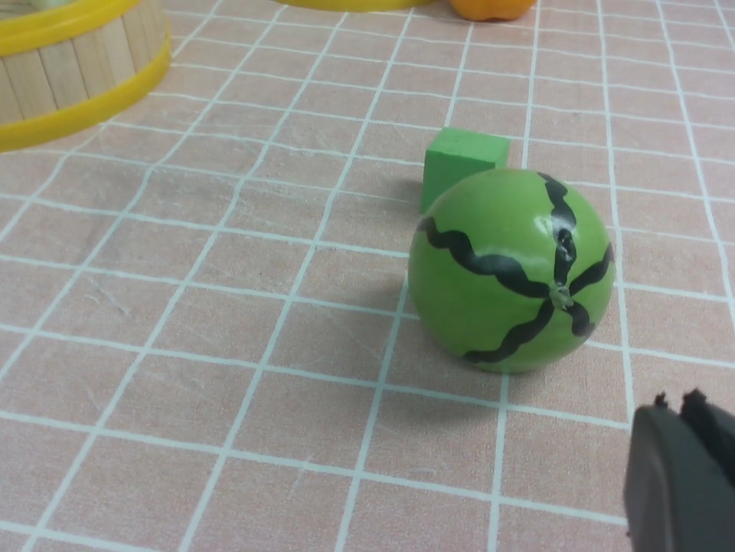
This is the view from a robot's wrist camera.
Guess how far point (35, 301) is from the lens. The camera is 30.7 centimetres from point (35, 301).
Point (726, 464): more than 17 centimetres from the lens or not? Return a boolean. false
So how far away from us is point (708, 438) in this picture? I'd say 9.6 centimetres.
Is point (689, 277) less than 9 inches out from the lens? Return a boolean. false
